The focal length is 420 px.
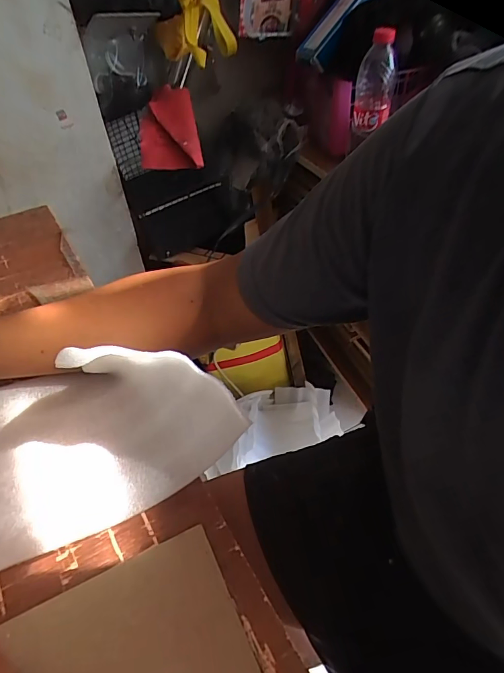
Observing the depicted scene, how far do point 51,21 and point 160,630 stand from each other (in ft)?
2.410

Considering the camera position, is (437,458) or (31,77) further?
(31,77)

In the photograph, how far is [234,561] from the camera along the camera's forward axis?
32.4 cm

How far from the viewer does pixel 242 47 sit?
79.2 centimetres

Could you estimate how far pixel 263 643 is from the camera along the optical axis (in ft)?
0.966

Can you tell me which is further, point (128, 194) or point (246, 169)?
point (246, 169)

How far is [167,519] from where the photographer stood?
0.341 m

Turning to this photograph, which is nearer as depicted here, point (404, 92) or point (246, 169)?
point (404, 92)

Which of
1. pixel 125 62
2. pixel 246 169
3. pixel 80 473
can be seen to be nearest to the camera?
pixel 80 473

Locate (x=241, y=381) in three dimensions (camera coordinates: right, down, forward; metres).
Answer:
(-0.030, 0.130, 1.212)

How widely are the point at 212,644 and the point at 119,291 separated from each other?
29.7cm

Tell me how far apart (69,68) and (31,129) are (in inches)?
4.44

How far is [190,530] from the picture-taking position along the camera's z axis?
33.1 centimetres

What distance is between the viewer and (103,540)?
13.00 inches

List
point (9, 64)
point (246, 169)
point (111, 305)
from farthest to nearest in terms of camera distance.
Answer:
point (246, 169) > point (9, 64) > point (111, 305)

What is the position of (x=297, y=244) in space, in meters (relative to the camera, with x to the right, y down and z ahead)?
(0.036, -0.073, 0.330)

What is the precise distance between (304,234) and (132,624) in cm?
30.9

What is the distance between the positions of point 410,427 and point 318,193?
194mm

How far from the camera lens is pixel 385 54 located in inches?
25.08

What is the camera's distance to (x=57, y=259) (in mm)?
515

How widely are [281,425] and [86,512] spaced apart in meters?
0.926

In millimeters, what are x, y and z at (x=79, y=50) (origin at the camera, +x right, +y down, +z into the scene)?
(-262, -433, 635)

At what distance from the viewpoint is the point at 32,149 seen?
69.2cm
